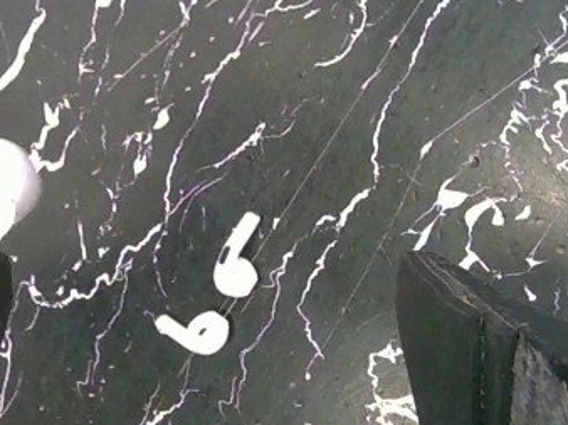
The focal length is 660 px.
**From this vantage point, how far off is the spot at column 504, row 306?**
~10.8 centimetres

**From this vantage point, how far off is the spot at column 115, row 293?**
~28.6 centimetres

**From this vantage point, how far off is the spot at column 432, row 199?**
~23.7 centimetres

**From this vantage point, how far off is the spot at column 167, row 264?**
~27.7 centimetres

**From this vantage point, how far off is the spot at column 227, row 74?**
~27.1 centimetres

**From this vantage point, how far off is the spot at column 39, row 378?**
~29.9 centimetres

